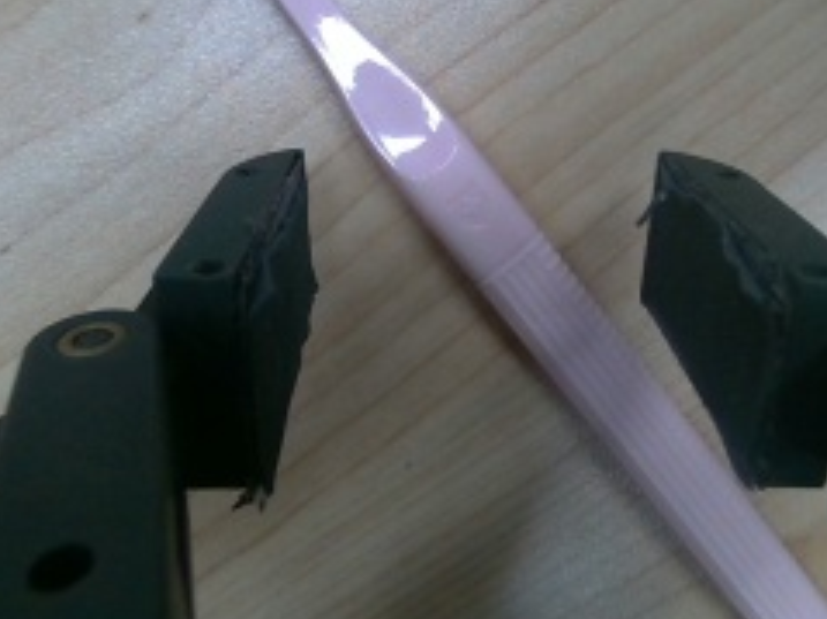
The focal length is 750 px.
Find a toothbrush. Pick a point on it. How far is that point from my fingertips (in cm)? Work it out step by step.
Where the fingertips would meet: at (499, 235), depth ≈ 11.2 cm
Toothbrush: at (455, 191), depth ≈ 11.3 cm
Ahead = object depth - fingertip depth = 11.3 - 11.2 = 0.1 cm
Right of the fingertips ≈ -0.7 cm
Down from the fingertips ≈ -0.6 cm
Straight-line distance = sqrt(ahead^2 + right^2 + down^2) = sqrt(0.1^2 + (-0.7)^2 + (-0.6)^2) = 0.9 cm
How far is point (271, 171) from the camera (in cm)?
9.2
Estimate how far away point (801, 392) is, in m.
0.075
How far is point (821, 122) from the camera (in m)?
0.123
